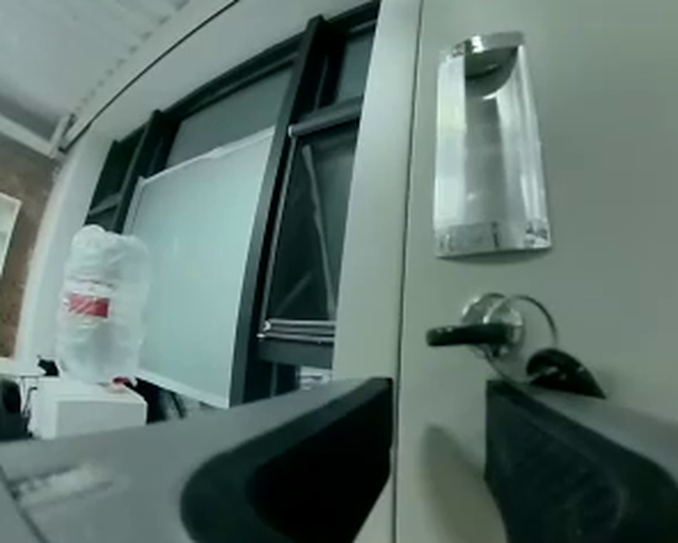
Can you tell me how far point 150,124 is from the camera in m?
2.592

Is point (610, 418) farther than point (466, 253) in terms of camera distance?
No

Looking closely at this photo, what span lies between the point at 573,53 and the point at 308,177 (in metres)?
1.369

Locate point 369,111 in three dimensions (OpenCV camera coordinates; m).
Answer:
(0.013, -0.081, 0.165)

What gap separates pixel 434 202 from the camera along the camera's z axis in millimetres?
129

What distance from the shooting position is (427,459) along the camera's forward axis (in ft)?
0.373

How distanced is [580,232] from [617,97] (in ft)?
0.184

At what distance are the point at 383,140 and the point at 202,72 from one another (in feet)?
8.274

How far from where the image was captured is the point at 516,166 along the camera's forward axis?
4.39 inches

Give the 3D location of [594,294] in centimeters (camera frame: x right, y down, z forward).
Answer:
(8.0, 1.0, 9.1)

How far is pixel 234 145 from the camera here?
179.4 cm

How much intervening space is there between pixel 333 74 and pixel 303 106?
12.68 inches

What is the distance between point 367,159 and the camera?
6.22 inches

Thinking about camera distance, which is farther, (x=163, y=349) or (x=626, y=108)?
(x=163, y=349)

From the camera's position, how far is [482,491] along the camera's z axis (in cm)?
9.9

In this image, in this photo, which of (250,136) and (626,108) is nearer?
(626,108)

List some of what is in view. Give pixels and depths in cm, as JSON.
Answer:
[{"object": "recessed metal handle", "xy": [484, 150], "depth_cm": 12.1}]

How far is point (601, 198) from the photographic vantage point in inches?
3.46
